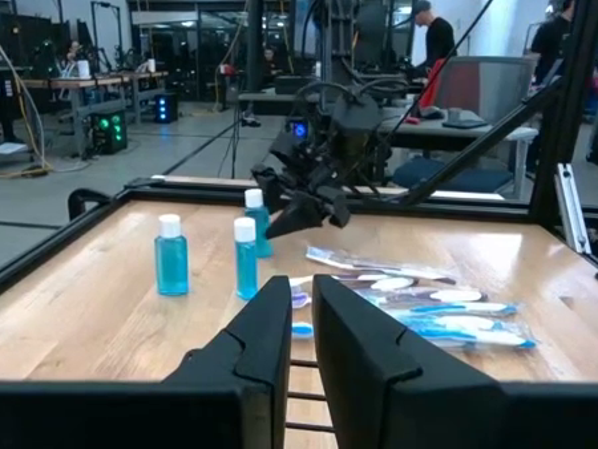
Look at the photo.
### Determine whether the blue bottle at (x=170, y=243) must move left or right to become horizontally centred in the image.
right

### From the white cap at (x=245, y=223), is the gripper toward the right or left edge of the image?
right

